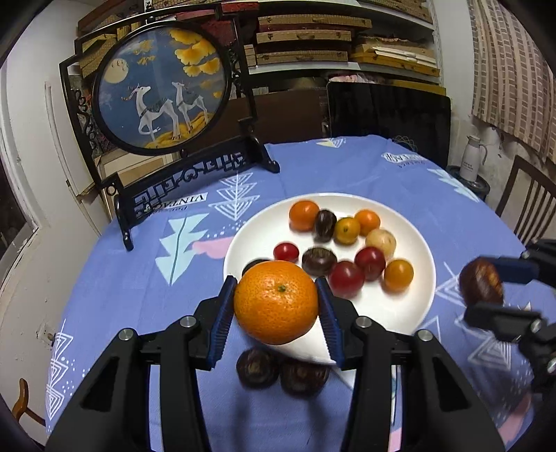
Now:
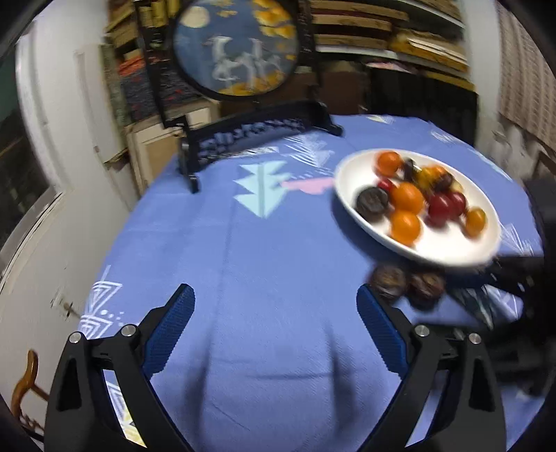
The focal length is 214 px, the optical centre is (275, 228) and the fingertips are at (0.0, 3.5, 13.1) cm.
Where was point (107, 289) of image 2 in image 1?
[64, 340]
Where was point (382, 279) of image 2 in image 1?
[249, 366]
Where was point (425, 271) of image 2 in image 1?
[297, 362]
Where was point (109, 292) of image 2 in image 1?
[65, 342]
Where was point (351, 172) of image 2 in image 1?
[254, 233]
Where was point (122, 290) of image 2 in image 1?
[73, 342]
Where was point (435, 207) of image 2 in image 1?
[337, 277]
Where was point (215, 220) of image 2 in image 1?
[136, 283]
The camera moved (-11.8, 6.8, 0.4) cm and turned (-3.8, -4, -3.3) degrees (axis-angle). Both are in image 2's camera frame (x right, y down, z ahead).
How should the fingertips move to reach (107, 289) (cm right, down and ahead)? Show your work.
Same point in image 1: (64, 340)
Lens distortion: too large to triangulate
Depth ≈ 20.3 cm
Right of the camera ≈ -21.4 cm
Down from the camera ≈ 7.8 cm
Offset = (right, down, depth) - fingertips = (-21.4, 7.8, 20.3) - (0.0, 3.5, 13.1) = (-21.4, 4.3, 7.2) cm
If I closed now, would that point be between the fingertips? no
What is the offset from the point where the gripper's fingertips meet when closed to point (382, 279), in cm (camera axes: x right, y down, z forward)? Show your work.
Same point in image 1: (249, 366)
Lens distortion: too large to triangulate
Depth ≈ 16.8 cm
Right of the camera ≈ 9.4 cm
Down from the camera ≈ 4.4 cm
Offset = (right, down, depth) - fingertips = (9.4, 4.4, 16.8) - (0.0, 3.5, 13.1) = (9.4, 0.9, 3.7) cm
If I closed now, would that point be between the fingertips? no
